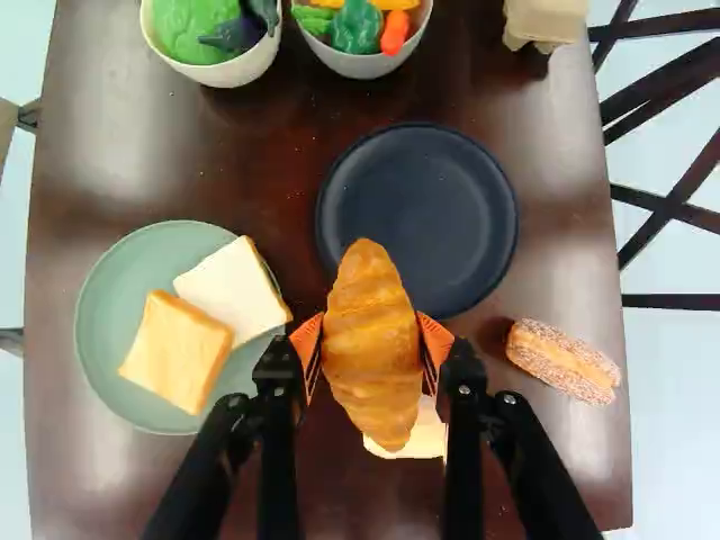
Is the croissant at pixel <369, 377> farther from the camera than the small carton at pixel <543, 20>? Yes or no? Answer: No
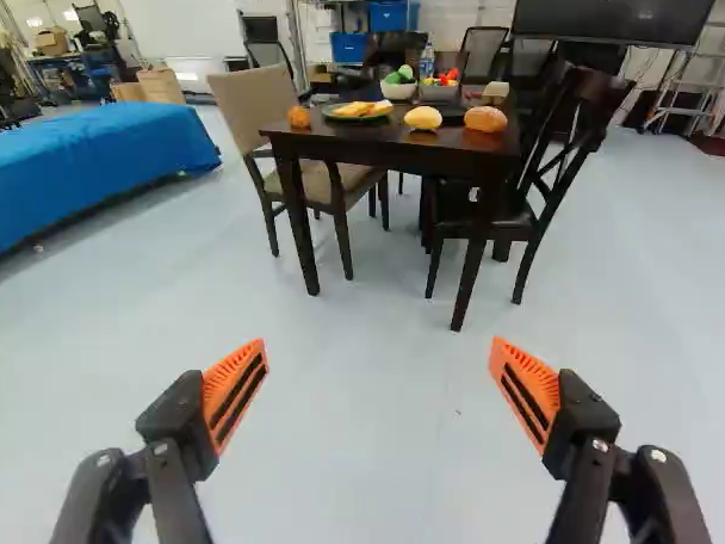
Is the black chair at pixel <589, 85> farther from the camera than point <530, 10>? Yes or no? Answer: No
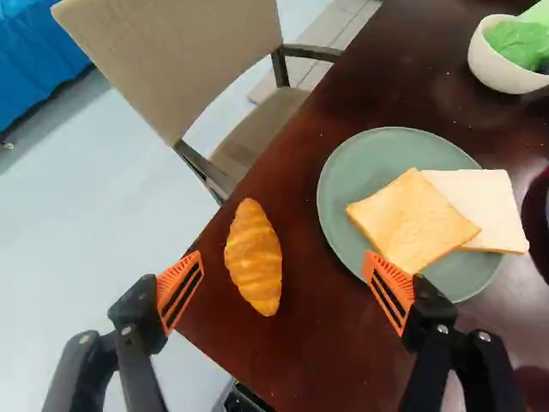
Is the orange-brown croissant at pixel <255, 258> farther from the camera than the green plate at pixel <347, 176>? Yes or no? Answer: No
